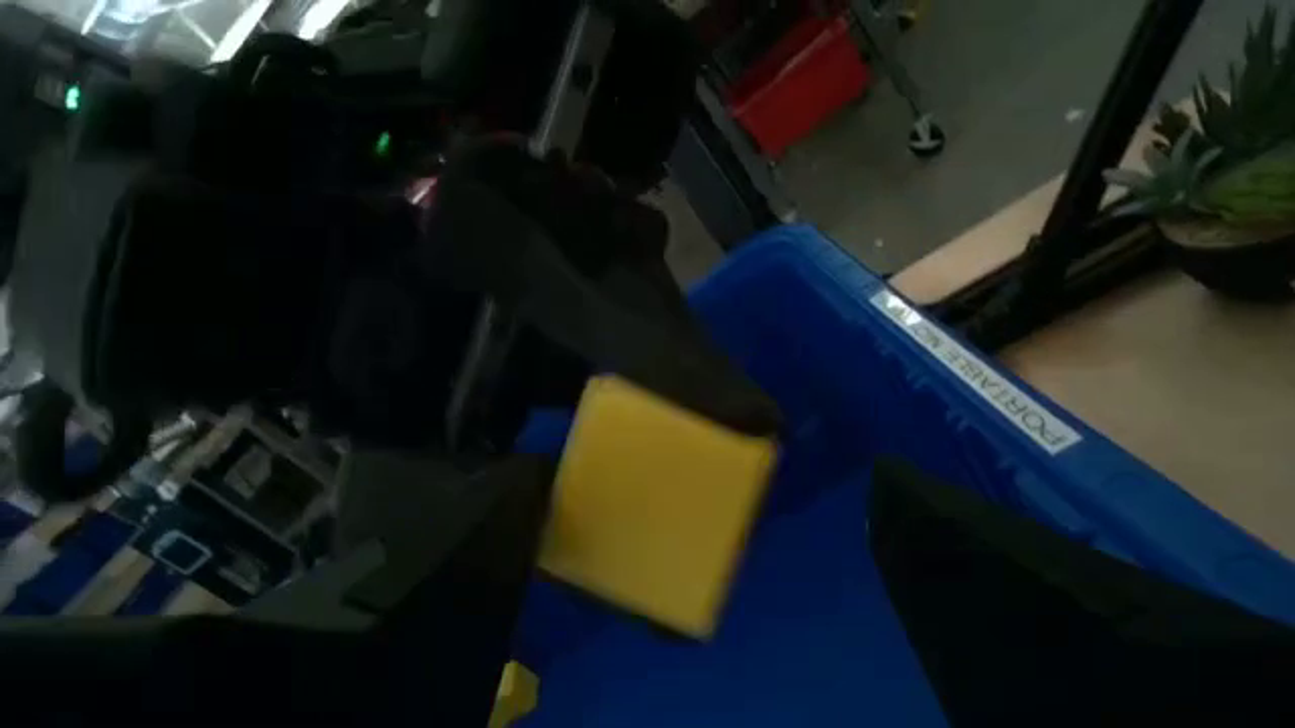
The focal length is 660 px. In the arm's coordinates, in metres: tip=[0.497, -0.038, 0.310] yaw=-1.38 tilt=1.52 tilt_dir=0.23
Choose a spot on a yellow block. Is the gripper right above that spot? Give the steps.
Yellow block: at (662, 476)
Spot straight below the gripper: (712, 483)
Offset right in the picture ~ -0.005 m
Offset up in the picture ~ -0.001 m
Picture right, in the arm's axes = (cos(yaw), sin(yaw)) = (cos(-1.38), sin(-1.38)) = (0.190, -0.982)
Picture up, in the arm's axes = (-sin(yaw), cos(yaw)) = (0.982, 0.190)
Move = offset right * picture right + offset up * picture up = -0.005 * (0.190, -0.982) + (-0.001) * (0.982, 0.190) = (-0.002, 0.005) m
Goal = tip + move = (0.497, -0.038) + (-0.002, 0.005) = (0.495, -0.033) m
Length of the move = sqrt((-0.002)**2 + 0.005**2) = 0.005 m
Lined up (within 0.02 m)? 0.005 < 0.02, so yes
